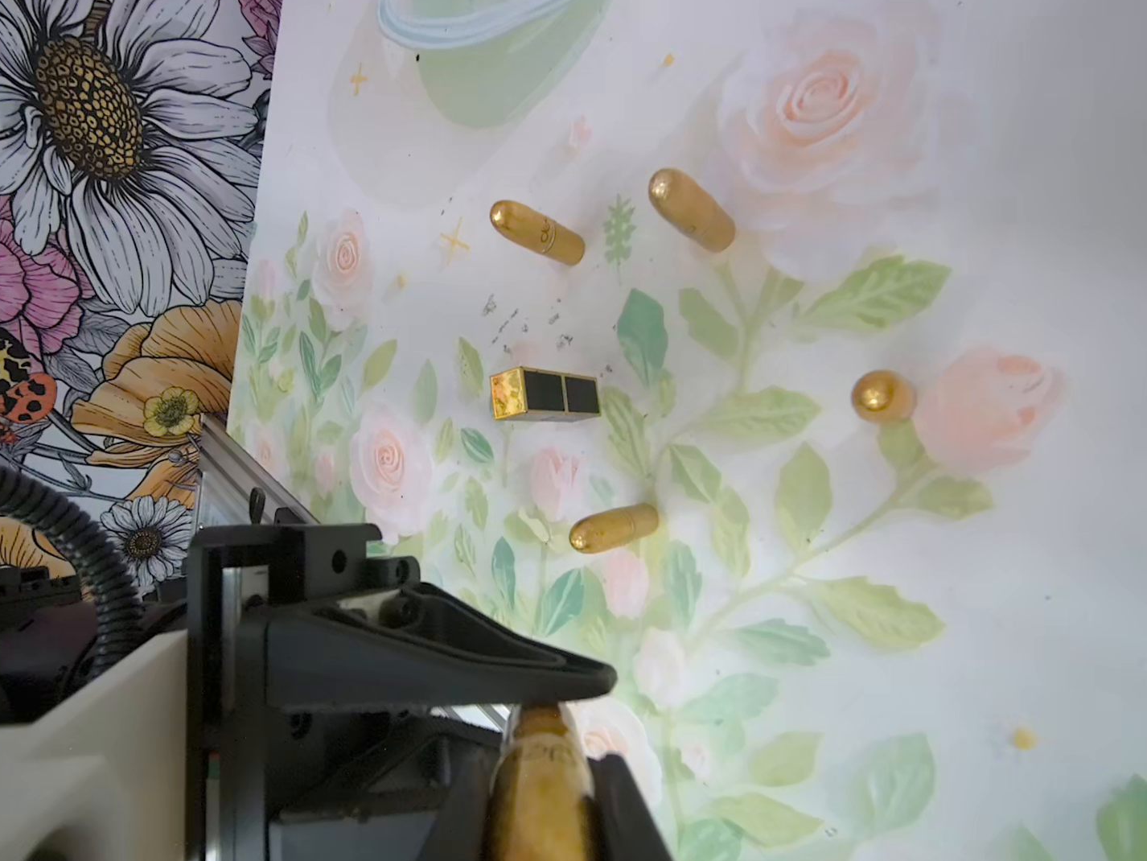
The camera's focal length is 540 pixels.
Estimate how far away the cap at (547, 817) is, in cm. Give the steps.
Actual size ≈ 1.5 cm
Edges: (490, 817), (593, 817)
Size in pixels = 593 - 490 = 103 px
Distance from the camera = focal length * actual size / size in pixels = 540 * 1.5 / 103 = 7.9 cm
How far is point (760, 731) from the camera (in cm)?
29.0
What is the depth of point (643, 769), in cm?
33.4
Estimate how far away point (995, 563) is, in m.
0.228
